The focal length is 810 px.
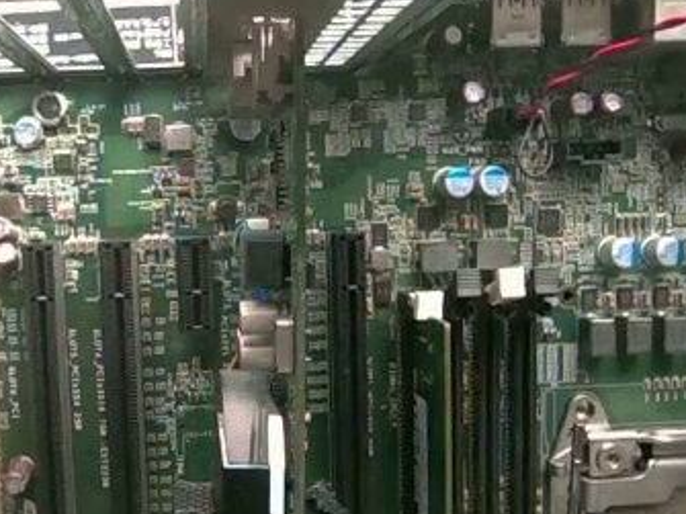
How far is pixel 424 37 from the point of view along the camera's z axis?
0.221 metres

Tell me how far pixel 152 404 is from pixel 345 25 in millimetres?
116

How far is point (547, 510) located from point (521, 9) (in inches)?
5.40

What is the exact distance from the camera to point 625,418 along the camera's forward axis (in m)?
0.241

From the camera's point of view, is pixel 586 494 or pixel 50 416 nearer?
pixel 50 416

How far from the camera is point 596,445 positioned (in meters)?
0.236

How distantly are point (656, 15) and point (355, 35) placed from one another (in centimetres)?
8.2

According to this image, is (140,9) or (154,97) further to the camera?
(154,97)

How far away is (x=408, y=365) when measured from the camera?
0.227 meters

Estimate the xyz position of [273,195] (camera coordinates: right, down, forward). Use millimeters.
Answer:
(-19, -17, 220)

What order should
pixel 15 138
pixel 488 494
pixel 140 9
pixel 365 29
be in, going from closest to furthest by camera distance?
pixel 140 9, pixel 365 29, pixel 15 138, pixel 488 494

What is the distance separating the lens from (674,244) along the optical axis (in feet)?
0.774

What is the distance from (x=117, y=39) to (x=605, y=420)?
6.64 inches

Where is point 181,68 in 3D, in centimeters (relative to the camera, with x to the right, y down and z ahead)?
(-4.2, -4.9, 20.8)

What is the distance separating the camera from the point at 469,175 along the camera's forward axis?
0.730ft

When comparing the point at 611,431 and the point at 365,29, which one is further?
the point at 611,431

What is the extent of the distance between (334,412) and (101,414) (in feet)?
0.211

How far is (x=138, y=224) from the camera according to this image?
0.702 feet

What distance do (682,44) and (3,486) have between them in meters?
0.209

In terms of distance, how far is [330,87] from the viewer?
0.221 meters

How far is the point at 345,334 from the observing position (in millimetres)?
223

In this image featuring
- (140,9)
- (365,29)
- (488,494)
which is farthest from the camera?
(488,494)

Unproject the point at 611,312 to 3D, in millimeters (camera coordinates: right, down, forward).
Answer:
(74, 16, 238)
